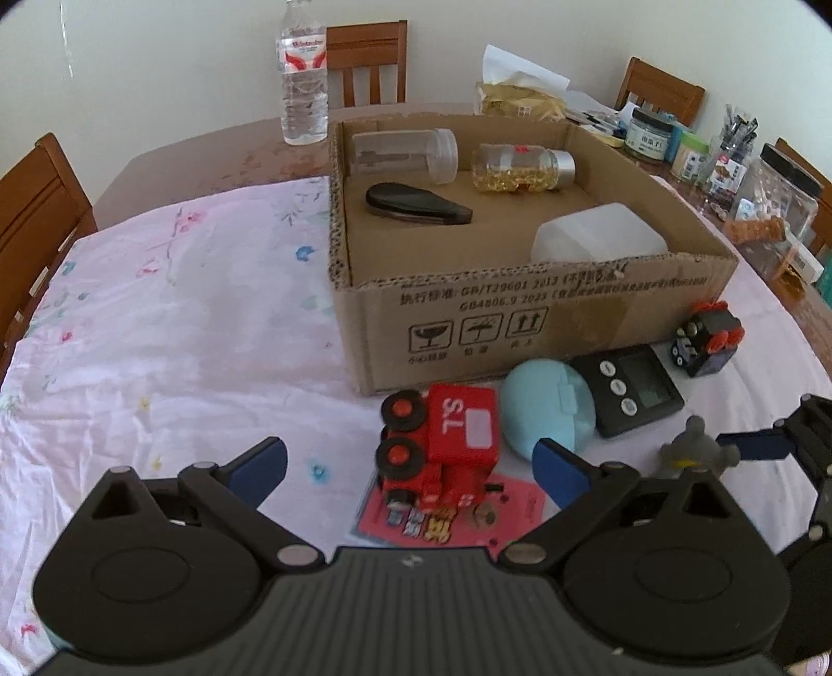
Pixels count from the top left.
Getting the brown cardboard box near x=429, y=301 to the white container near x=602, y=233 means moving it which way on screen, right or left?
right
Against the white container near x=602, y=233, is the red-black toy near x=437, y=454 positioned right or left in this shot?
left
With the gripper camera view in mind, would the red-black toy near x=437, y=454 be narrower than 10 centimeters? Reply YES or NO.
YES
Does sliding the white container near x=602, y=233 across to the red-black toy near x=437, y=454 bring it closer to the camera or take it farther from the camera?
closer
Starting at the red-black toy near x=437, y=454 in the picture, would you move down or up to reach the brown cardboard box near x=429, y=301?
up
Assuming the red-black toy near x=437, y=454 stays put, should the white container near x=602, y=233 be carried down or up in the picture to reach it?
down
